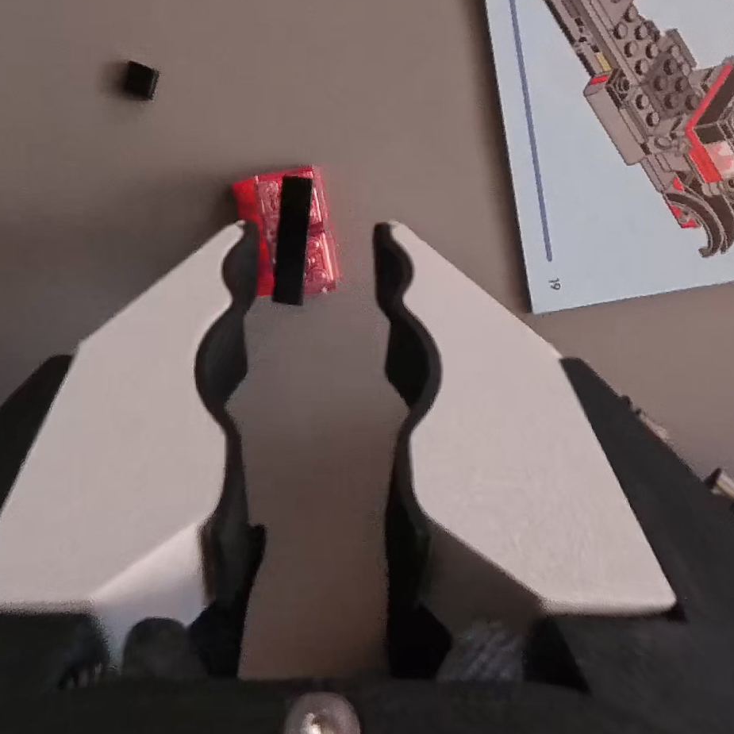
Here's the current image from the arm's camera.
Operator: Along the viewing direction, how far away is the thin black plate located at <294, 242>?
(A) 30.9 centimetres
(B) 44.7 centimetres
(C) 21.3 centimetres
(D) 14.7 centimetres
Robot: (D) 14.7 centimetres
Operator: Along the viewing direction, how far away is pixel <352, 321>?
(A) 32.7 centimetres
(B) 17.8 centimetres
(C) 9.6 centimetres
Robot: (B) 17.8 centimetres
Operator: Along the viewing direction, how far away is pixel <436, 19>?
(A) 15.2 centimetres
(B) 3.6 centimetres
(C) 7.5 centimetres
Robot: (A) 15.2 centimetres
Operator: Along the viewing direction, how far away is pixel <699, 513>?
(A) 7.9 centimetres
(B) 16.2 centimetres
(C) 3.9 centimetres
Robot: (A) 7.9 centimetres
